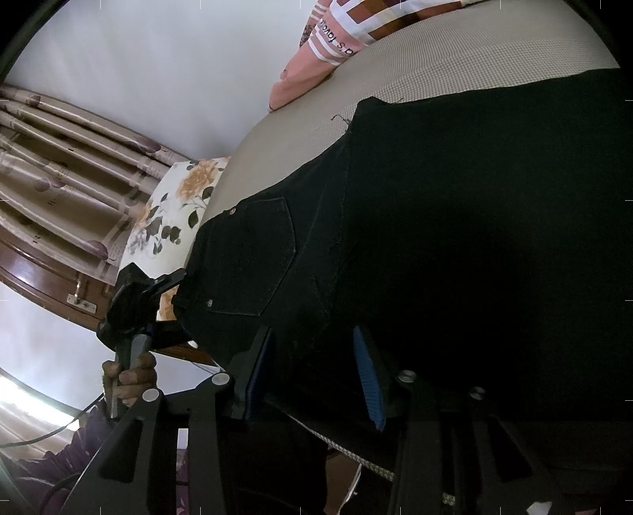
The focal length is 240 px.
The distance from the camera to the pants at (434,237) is 106 mm.
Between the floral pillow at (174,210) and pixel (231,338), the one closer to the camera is pixel (231,338).
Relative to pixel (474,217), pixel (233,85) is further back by 512 mm.
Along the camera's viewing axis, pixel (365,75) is 251 mm out.
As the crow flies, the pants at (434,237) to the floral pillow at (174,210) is 816 mm.
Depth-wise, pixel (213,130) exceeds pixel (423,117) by 727 mm.
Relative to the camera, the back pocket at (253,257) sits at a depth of 221 mm.
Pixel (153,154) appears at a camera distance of 882 mm.
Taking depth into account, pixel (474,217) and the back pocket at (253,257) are 183 mm apart.
